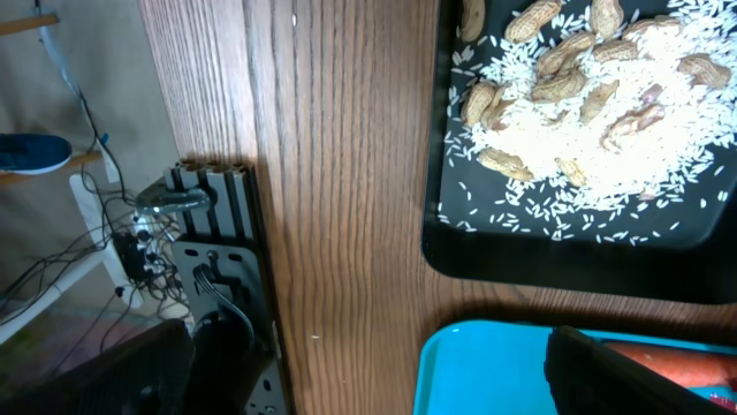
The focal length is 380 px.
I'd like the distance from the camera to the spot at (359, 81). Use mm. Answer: Maybe 223 mm.
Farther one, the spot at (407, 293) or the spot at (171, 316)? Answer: The spot at (171, 316) lies farther out.
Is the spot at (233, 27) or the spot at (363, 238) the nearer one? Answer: Going with the spot at (233, 27).
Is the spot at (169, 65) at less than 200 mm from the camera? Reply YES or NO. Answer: NO.
